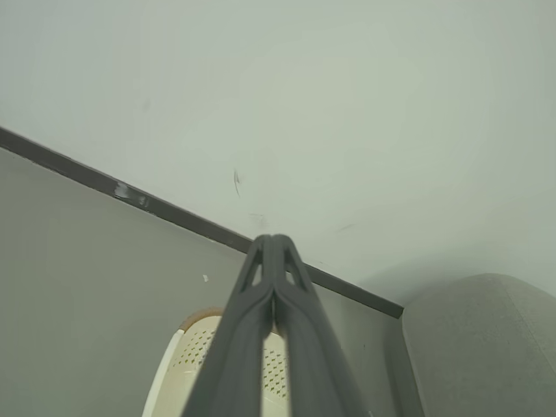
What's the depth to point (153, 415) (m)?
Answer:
0.318 m
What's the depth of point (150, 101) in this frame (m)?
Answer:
0.553 m
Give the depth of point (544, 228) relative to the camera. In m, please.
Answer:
0.656 m
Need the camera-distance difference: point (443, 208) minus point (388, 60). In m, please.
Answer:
0.168 m
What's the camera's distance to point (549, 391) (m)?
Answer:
0.431 m
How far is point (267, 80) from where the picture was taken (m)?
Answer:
0.514 m
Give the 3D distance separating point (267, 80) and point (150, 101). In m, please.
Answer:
0.213 m
